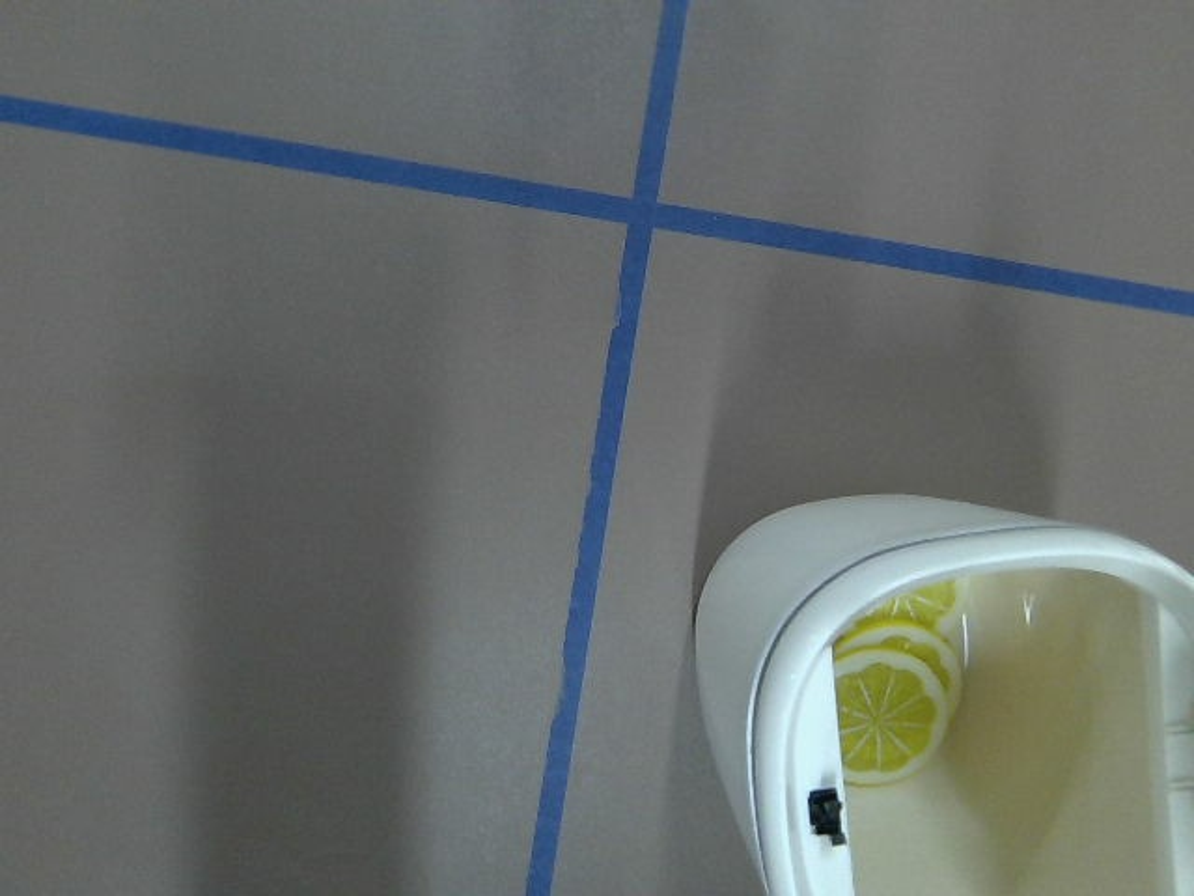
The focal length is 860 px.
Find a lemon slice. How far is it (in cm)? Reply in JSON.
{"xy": [892, 708], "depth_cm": 34.8}
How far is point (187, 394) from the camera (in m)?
0.34
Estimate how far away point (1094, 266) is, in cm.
35.5
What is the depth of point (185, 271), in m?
0.33
